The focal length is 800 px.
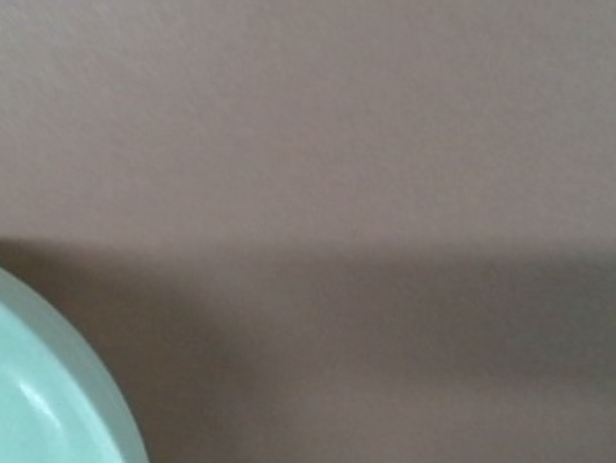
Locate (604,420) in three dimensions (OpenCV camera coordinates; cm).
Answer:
(6.8, 4.4, 19.3)

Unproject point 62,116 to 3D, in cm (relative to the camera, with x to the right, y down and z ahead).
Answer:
(-5.7, -2.7, 17.9)

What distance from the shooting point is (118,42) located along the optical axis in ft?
0.584

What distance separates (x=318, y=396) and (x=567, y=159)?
7.8 centimetres

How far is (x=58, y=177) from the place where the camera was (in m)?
0.181

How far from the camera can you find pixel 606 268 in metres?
0.188

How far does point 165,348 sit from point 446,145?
80 mm

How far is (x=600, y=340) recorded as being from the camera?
190 mm

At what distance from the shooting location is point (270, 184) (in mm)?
183

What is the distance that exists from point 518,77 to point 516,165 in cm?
1.9

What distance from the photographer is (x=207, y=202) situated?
0.183 meters

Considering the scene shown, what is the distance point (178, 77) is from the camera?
0.179m

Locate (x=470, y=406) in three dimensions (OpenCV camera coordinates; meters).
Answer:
(0.038, 0.041, 0.191)

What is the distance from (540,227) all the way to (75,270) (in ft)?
0.352

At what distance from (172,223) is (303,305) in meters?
0.036

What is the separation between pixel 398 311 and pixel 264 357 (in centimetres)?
3.3

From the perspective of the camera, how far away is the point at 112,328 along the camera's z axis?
185mm

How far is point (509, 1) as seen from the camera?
18.1 cm
